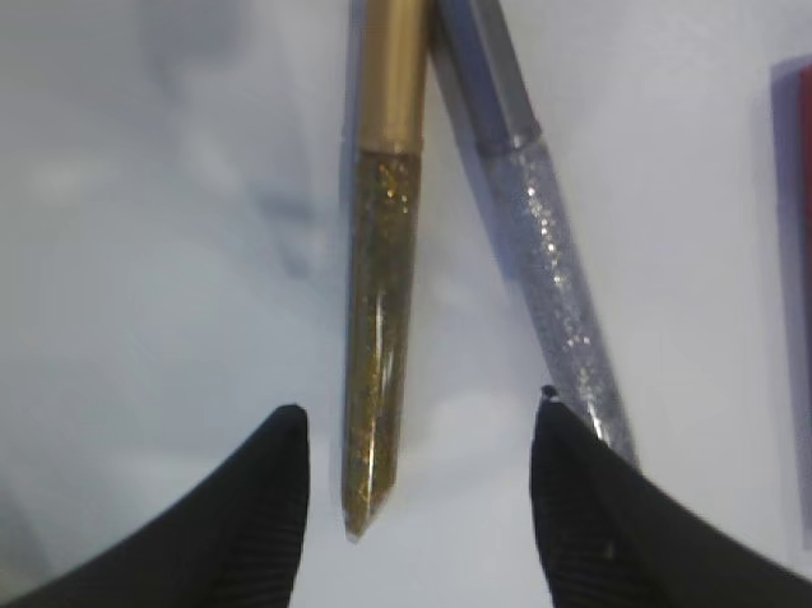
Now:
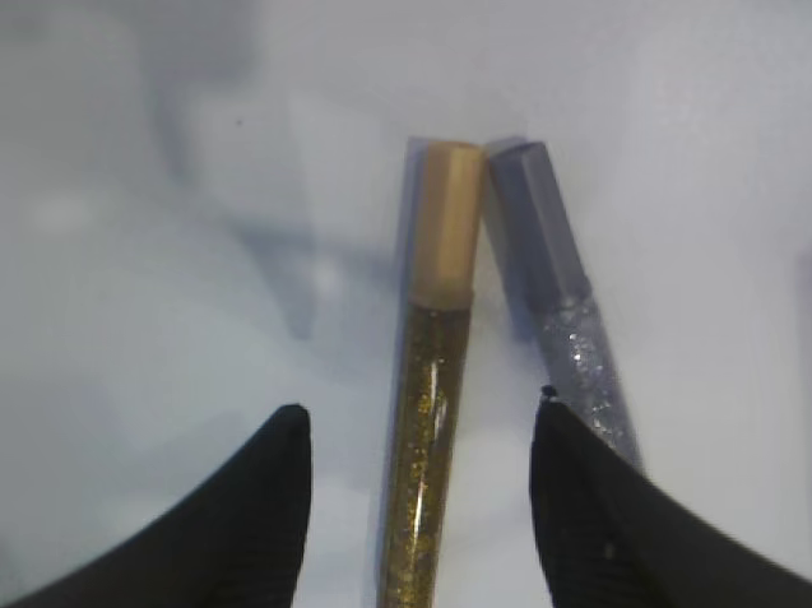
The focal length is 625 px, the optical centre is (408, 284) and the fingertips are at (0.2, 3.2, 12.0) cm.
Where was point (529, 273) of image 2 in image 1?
[477, 115]
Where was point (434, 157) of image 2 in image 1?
out of view
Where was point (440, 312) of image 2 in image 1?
[388, 157]
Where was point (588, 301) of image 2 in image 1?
[537, 143]
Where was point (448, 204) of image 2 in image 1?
[392, 39]
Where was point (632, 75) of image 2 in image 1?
out of view
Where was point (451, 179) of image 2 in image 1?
[394, 10]
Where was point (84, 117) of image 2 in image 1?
out of view
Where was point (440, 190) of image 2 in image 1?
[383, 24]
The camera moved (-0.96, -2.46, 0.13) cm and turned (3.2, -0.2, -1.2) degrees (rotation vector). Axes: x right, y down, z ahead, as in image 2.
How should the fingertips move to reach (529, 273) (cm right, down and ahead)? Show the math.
In image 1: (477, 115)
Lens distortion: small
Corrected for the turn = (477, 115) rotated by (-3.2, 0.2, 1.2) degrees = (481, 153)
Shift in y = 153 - 273 = -120 px
Pixels from centre = 153 - 284 = -131 px
Depth = (focal length × move down - pixels from centre × move ahead) / shift = (625 × (-2.46) - (-131) × 0.13) / (-120) = (-1537.5 - (-17.03)) / (-120) = -1520.47 / (-120) = 12.7 cm
Right of the camera = (x - centre x) × depth / focal length = (529 - 408) × 12.7 / 625 = 2.5 cm
Down from the camera = (y - centre y) × depth / focal length = (273 - 284) × 12.7 / 625 = -0.2 cm
From the fingertips = (right, down, depth) - fingertips = (2.5, -0.2, 12.7) - (0.2, 3.2, 12.0) = (2.3, -3.4, 0.7) cm
Is that point where the fingertips would close? no
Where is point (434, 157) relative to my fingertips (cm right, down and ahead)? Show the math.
In image 1: out of view, so can't triangulate
Depth by eye ≈ 12.0 cm
Right of the camera = (x - centre x) × depth / focal length = (434 - 408) × 12.0 / 625 = 0.5 cm
Down from the camera = (y - centre y) × depth / focal length = (157 - 284) × 12.0 / 625 = -2.4 cm
From the fingertips = (right, down, depth) - fingertips = (0.5, -2.4, 12.0) - (0.2, 3.2, 12.0) = (0.3, -5.6, 0.0) cm
Is that point where the fingertips would close? no
